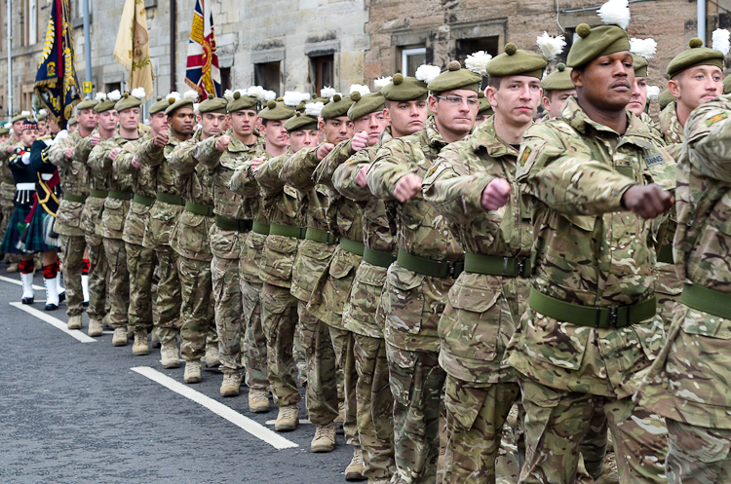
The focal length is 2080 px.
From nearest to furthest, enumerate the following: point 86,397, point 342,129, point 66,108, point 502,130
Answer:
1. point 502,130
2. point 342,129
3. point 86,397
4. point 66,108

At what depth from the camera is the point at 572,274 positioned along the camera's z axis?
742 cm

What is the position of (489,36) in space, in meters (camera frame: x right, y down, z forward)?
(1.76, -2.91, 29.42)

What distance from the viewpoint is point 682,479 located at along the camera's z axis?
669cm

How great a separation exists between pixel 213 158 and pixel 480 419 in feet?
26.2

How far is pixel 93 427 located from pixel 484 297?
19.5ft

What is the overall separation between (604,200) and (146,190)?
14.3 metres

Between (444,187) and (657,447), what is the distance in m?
1.37

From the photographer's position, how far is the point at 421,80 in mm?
11109

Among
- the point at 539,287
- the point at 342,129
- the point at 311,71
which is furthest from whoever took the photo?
the point at 311,71

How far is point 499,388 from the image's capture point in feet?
28.7

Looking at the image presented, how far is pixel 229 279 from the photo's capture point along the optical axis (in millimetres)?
16594

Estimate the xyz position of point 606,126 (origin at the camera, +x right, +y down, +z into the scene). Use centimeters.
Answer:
(89, -43, 764)

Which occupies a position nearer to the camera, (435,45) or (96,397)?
(96,397)

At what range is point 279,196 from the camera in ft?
48.6

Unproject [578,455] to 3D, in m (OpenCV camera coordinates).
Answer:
(0.79, 0.79, 7.73)

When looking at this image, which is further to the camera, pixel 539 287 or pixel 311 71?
pixel 311 71

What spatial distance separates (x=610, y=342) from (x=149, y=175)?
520 inches

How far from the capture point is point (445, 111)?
33.5ft

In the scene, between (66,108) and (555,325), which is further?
(66,108)

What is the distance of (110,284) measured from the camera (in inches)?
835

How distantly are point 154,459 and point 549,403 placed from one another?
5.38 m

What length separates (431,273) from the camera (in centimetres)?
984
